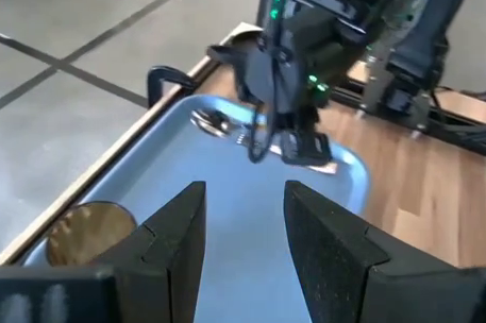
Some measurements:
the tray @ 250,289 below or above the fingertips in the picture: below
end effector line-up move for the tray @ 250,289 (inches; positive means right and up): [+1, -11]
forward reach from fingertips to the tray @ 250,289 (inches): 10
